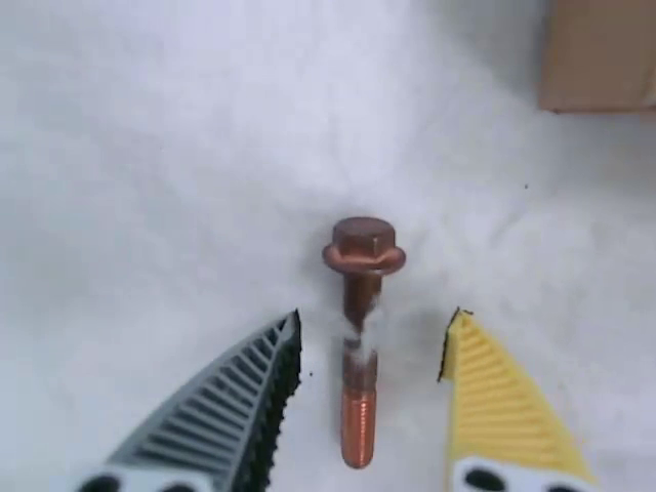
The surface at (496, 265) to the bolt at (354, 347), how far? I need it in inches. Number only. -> 2
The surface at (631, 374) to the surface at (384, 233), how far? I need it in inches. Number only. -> 4
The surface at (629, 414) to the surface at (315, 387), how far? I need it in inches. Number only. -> 4
